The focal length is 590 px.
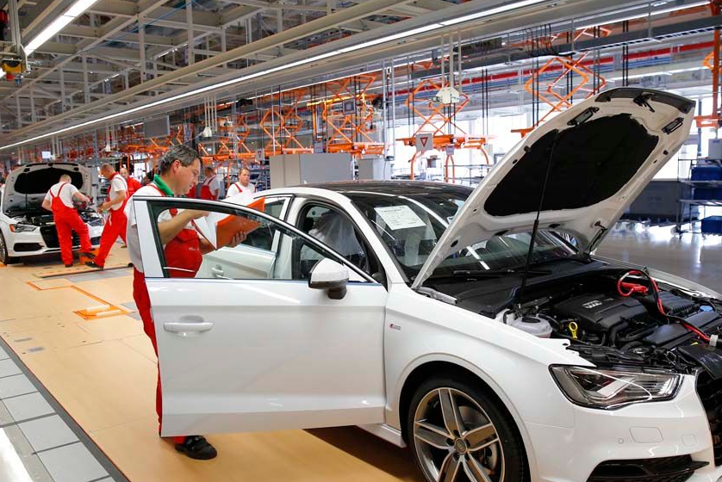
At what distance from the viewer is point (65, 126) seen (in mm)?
18096

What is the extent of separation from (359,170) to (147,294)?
9.82 meters

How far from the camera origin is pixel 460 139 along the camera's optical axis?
501 inches

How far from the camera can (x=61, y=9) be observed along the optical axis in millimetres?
5969

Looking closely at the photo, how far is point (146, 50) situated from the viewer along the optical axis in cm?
1248

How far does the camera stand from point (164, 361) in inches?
108

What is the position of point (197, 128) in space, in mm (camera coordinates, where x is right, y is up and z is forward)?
(-5688, 3926, 21137)

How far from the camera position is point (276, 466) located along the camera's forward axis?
3064mm

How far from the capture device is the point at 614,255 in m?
9.10

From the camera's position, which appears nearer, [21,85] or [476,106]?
[21,85]

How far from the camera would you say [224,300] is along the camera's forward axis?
2.75 meters

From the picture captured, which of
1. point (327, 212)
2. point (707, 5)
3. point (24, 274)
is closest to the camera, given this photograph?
point (327, 212)

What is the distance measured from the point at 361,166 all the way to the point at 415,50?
12.8 ft

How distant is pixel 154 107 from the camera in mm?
13589

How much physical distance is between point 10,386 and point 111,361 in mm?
725

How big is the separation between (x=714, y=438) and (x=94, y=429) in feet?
10.8

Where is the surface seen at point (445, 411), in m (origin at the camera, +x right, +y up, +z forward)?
(0.35, -0.71, 2.45)

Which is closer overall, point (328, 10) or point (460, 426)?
point (460, 426)

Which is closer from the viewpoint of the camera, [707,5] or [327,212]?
[327,212]

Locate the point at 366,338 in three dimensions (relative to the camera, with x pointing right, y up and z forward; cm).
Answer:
(3, -44, 269)

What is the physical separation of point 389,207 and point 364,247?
30 cm

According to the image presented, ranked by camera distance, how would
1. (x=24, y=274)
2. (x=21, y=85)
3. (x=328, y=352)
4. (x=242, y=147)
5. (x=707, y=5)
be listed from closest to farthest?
(x=328, y=352)
(x=24, y=274)
(x=707, y=5)
(x=21, y=85)
(x=242, y=147)

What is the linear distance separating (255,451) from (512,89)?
1580 centimetres
